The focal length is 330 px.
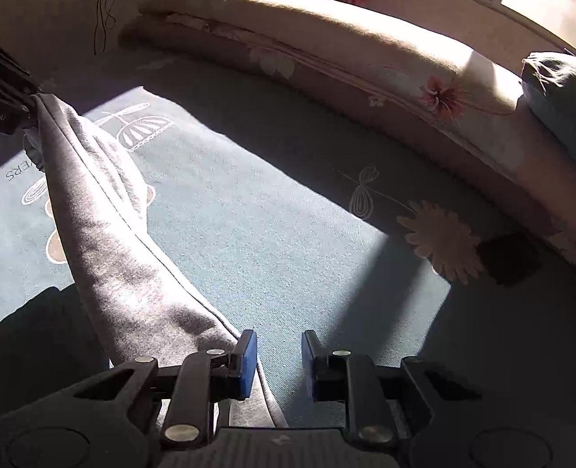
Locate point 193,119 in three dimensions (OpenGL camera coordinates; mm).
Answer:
(-158, 195, -518)

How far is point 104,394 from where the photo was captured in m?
0.068

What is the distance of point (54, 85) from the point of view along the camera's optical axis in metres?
0.619

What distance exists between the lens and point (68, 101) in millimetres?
553

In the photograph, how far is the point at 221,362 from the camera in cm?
9.5

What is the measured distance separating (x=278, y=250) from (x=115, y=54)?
832 millimetres

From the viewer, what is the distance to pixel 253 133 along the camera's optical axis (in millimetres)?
505

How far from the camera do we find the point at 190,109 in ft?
1.772

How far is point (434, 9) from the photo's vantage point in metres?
1.404

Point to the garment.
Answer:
[114,241]

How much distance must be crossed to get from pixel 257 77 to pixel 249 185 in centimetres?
38.0

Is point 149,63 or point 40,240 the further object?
point 149,63

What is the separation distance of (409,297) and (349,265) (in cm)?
7.5

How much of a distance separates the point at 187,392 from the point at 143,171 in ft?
1.335

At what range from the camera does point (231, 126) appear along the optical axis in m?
0.515

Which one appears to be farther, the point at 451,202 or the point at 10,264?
the point at 451,202

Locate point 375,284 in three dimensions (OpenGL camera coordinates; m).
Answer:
(0.094, -0.053, -0.342)

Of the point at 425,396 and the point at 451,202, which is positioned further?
the point at 451,202
